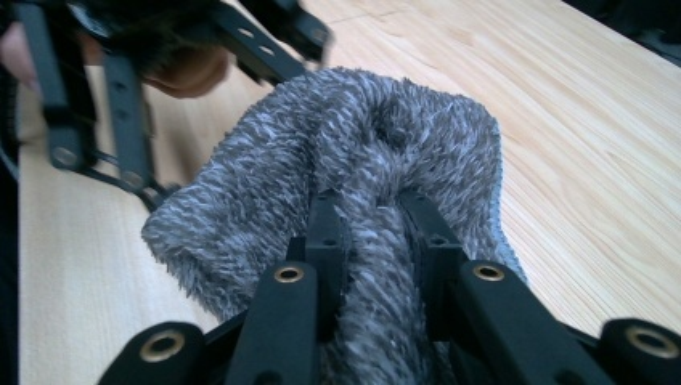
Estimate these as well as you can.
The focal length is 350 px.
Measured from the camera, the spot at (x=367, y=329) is 0.068 metres away.
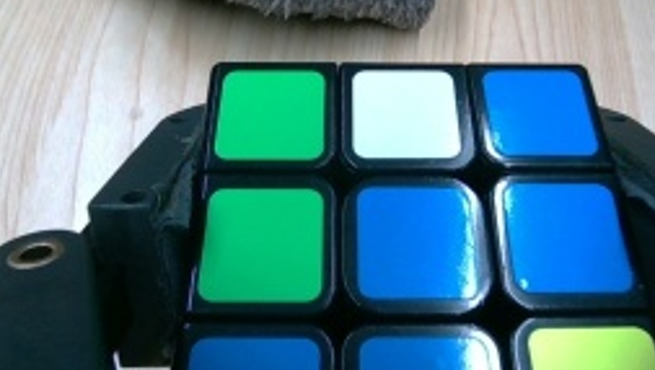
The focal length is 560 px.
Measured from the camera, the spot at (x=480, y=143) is 0.083 metres away.
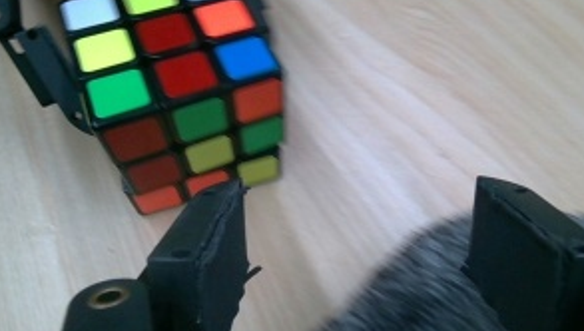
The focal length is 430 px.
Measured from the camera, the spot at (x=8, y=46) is 0.144 metres away.
